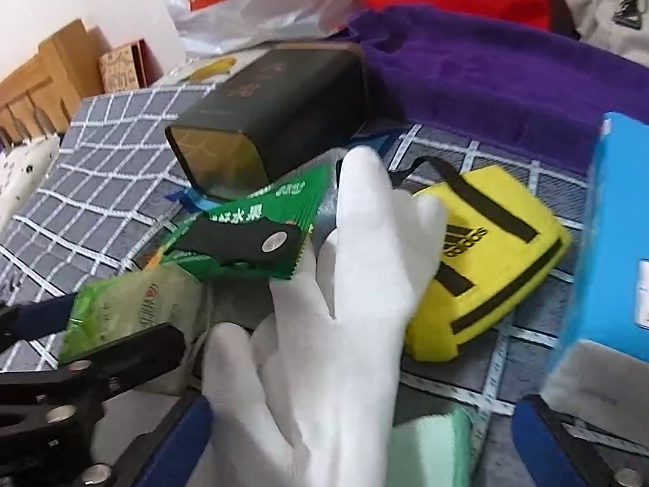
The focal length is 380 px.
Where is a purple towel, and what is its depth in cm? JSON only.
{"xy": [532, 92], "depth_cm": 26.8}
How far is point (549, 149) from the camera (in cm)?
20.9
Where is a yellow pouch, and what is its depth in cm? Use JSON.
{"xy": [505, 239], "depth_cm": 16.0}
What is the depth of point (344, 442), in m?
0.11
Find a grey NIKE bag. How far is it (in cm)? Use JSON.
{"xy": [630, 23], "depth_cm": 23.9}
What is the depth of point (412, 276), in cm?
12.2
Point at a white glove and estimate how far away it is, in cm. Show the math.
Location: (303, 394)
Edges: (210, 336), (398, 382)
Size in pixels = √((398 - 210)² + (382 - 336)²) = 194 px
Physical size ≈ 6.4 cm
Distance = focal length · physical size / size in pixels = 380 · 6.4 / 194 = 12.5 cm
